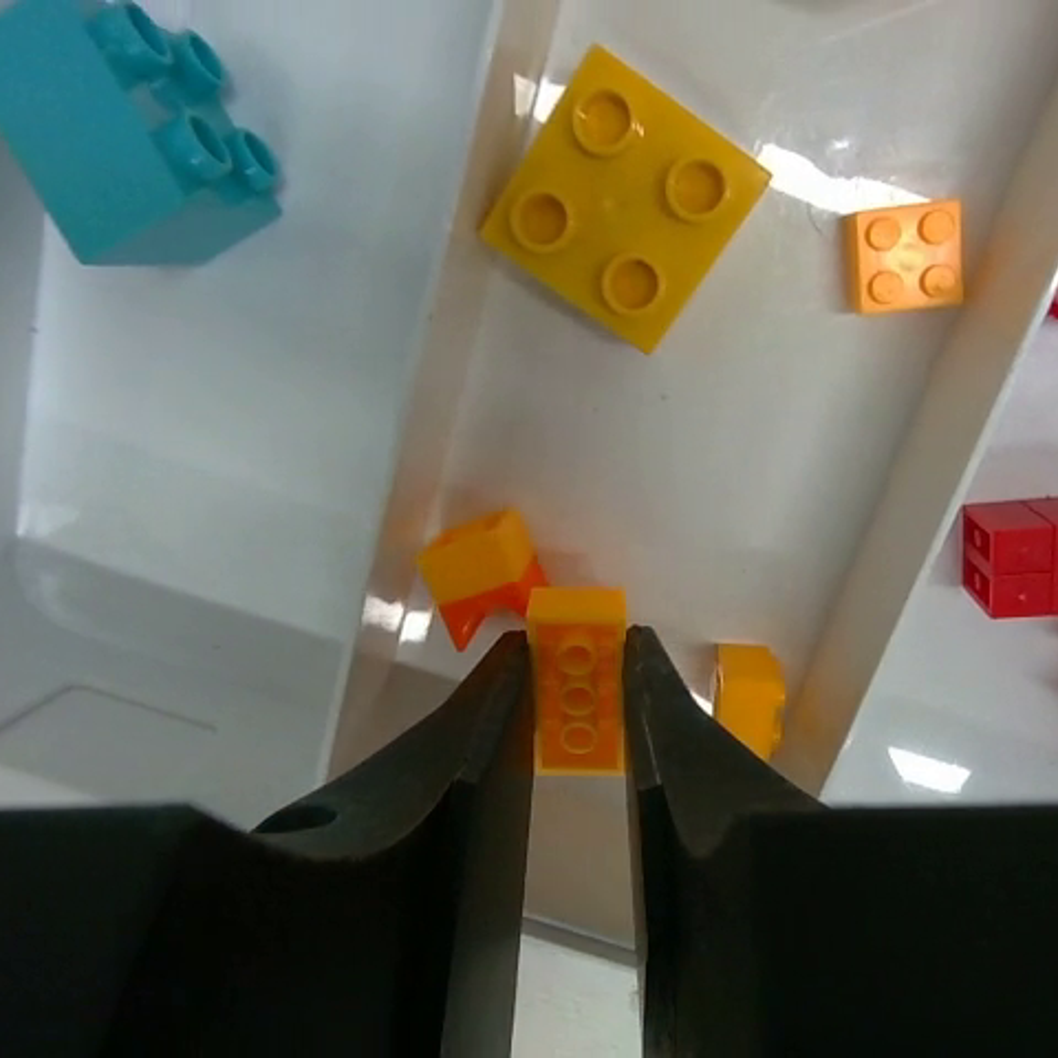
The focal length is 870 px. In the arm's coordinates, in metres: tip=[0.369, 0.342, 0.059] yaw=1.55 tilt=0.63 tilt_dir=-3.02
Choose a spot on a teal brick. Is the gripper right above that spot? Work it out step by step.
Teal brick: at (146, 175)
Going straight down, the gripper lands at: (582, 647)
Offset right in the picture ≈ -0.057 m
Offset up in the picture ≈ 0.075 m
Picture right, in the arm's axes = (cos(yaw), sin(yaw)) = (cos(1.55), sin(1.55)) = (0.021, 1.000)
Picture up, in the arm's axes = (-sin(yaw), cos(yaw)) = (-1.000, 0.021)
Move = offset right × picture right + offset up × picture up = -0.057 × (0.021, 1.000) + 0.075 × (-1.000, 0.021) = (-0.076, -0.055) m
Goal = tip + move = (0.369, 0.342) + (-0.076, -0.055) = (0.293, 0.287) m
Distance to move = √((-0.076)² + (-0.055)²) = 0.094 m
Lined up (within 0.02 m)? 0.094 ≥ 0.02, so no
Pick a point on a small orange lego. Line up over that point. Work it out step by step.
Small orange lego: at (904, 247)
Going straight down, the gripper lands at: (582, 647)
Offset right in the picture ≈ 0.051 m
Offset up in the picture ≈ 0.065 m
Picture right, in the arm's axes = (cos(yaw), sin(yaw)) = (cos(1.55), sin(1.55)) = (0.021, 1.000)
Picture up, in the arm's axes = (-sin(yaw), cos(yaw)) = (-1.000, 0.021)
Move = offset right × picture right + offset up × picture up = 0.051 × (0.021, 1.000) + 0.065 × (-1.000, 0.021) = (-0.064, 0.052) m
Goal = tip + move = (0.369, 0.342) + (-0.064, 0.052) = (0.305, 0.394) m
Distance to move = √((-0.064)² + 0.052²) = 0.082 m
Lined up before the move (within 0.02 m)? 0.082 ≥ 0.02, so no
